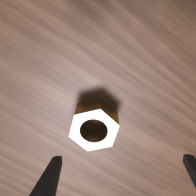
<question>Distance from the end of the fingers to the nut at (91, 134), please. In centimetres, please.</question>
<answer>9.0</answer>
